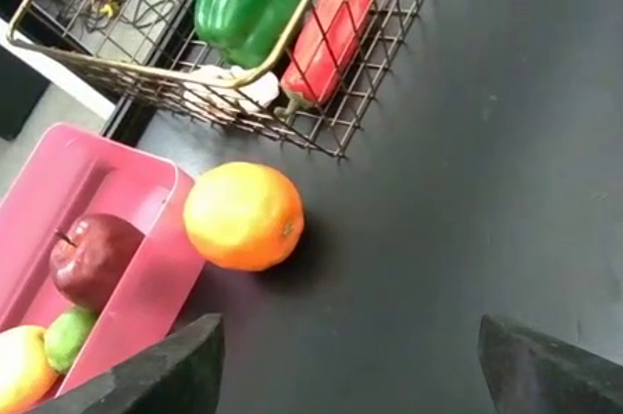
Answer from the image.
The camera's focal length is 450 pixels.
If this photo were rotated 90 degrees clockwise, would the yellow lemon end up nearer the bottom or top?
Top
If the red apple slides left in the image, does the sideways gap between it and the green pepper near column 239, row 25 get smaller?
No
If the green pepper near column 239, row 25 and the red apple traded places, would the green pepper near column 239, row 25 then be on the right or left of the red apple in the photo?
Left
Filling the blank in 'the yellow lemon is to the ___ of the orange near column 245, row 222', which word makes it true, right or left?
Left
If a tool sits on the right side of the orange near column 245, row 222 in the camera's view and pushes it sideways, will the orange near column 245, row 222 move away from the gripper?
Yes
